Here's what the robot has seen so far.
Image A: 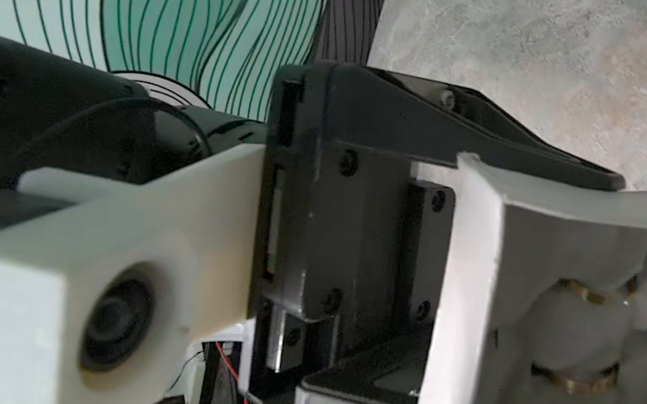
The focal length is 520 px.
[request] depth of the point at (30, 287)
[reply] The point at (30, 287) sits about 9.9 centimeters away.
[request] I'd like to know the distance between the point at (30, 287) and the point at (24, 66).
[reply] Around 10.8 centimeters, point to point.
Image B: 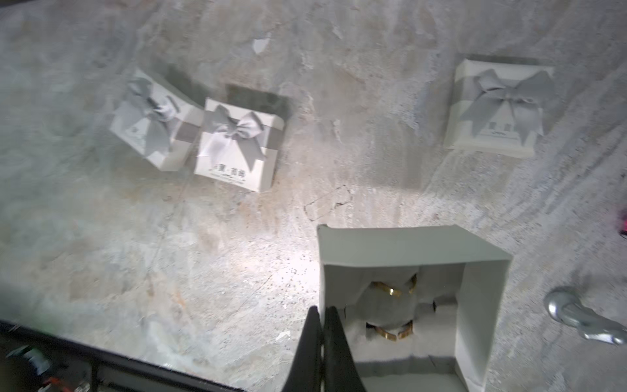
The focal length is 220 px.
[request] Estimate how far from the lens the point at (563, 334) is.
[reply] That's 23.1 centimeters.
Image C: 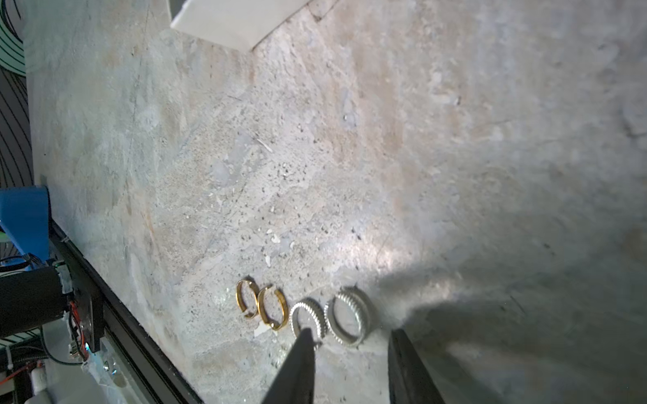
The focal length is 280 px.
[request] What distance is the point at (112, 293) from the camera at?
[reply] The camera is 31.8 centimeters from the point at (112, 293).
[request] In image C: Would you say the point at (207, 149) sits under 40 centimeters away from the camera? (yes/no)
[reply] yes
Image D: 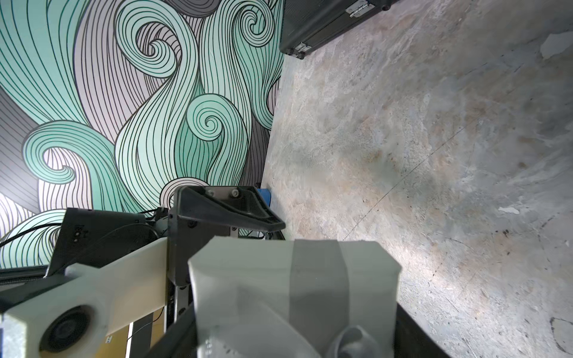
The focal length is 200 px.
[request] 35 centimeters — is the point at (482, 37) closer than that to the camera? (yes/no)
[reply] yes
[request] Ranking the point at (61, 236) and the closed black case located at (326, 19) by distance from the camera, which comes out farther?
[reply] The farther one is the closed black case located at (326, 19).
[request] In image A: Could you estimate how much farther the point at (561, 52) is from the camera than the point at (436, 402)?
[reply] Something like 24.6 centimeters.
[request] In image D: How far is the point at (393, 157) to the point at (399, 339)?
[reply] Approximately 21.1 centimeters.
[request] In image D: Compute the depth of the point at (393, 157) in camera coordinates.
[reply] Roughly 24.7 centimeters from the viewpoint.
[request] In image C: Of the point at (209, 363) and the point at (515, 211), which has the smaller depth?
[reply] That's the point at (515, 211).
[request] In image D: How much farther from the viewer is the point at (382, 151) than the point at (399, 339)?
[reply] Close to 19.2 centimeters.
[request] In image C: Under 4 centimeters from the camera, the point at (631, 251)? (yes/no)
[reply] no
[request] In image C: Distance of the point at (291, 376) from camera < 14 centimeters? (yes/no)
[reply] yes
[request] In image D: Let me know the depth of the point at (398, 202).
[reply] 23.7 centimeters or so.
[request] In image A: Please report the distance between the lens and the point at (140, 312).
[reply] It's roughly 11.9 centimeters from the lens.
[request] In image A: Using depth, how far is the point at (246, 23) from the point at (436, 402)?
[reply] Estimated: 64.3 centimeters.
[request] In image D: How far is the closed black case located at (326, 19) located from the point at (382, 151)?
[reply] approx 21.5 centimeters
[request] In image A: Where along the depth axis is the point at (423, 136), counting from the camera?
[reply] I'd estimate 13.7 centimeters.
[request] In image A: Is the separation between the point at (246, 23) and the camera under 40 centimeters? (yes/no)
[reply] no
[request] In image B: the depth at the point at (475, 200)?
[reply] Roughly 23.2 centimeters.
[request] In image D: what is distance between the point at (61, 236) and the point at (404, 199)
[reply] About 32.3 centimeters, straight-line.
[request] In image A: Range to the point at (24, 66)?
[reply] The camera is 18.6 centimeters from the point at (24, 66).
